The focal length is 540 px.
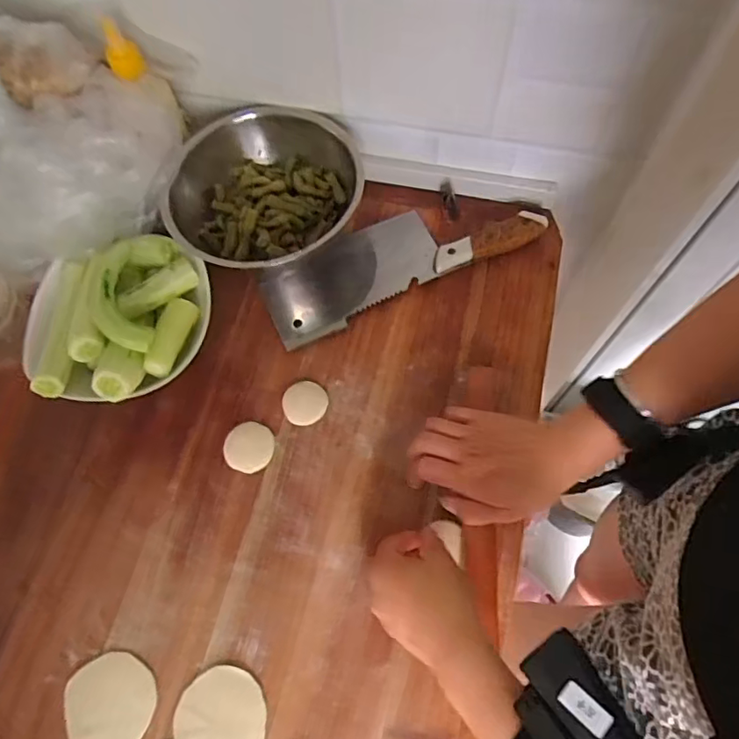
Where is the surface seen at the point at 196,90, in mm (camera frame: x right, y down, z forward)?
(-187, -300, 585)

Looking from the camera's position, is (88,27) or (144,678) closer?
(144,678)

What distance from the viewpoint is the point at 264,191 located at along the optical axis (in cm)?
58.6

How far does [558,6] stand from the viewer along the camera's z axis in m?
0.423

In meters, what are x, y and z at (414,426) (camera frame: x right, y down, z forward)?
(0.043, 0.053, 0.514)

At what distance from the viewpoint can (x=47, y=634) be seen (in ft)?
1.513

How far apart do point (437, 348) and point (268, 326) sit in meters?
0.175

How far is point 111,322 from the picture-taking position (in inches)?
18.71

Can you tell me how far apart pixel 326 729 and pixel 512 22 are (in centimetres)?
58.2

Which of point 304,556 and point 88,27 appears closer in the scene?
point 304,556

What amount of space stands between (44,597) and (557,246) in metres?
0.604

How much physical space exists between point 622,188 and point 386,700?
540mm

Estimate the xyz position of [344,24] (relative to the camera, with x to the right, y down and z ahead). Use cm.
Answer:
(-2.2, -30.8, 48.6)

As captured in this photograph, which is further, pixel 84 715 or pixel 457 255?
pixel 457 255

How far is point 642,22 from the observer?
421 mm

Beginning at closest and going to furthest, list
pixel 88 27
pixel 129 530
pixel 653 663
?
pixel 653 663
pixel 129 530
pixel 88 27

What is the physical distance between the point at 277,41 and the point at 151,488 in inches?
17.13

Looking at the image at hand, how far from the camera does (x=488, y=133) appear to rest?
1.835ft

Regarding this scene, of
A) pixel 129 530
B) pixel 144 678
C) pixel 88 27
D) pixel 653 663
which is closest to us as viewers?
pixel 653 663

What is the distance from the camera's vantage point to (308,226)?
58.1 centimetres

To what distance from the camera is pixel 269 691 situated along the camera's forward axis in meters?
0.435

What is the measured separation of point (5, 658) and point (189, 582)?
0.159 meters

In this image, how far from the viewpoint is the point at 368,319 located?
1.835 feet
